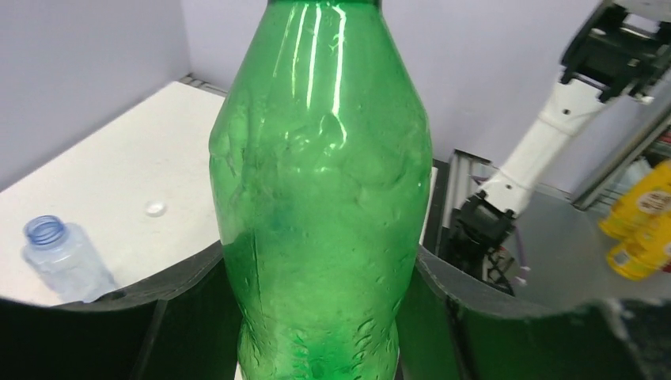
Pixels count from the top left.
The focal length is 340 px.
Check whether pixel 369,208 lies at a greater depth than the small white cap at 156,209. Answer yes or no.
no

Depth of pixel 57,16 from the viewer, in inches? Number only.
22.2

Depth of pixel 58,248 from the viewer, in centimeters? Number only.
35.0

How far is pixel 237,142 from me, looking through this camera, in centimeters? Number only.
7.4

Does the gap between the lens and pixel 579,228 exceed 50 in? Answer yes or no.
no

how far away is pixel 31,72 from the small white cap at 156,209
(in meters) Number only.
0.297

